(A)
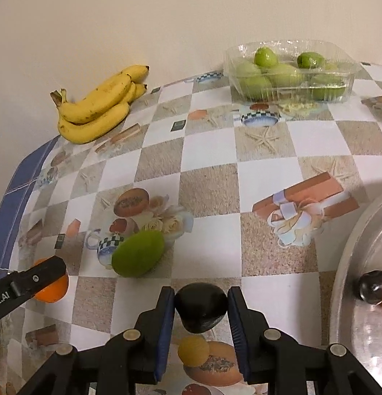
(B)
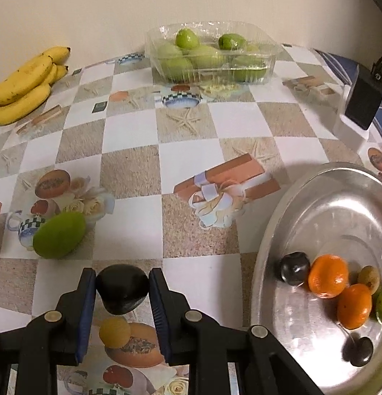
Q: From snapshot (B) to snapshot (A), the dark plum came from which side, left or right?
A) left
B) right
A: A)
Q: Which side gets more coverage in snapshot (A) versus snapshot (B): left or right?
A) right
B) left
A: B)
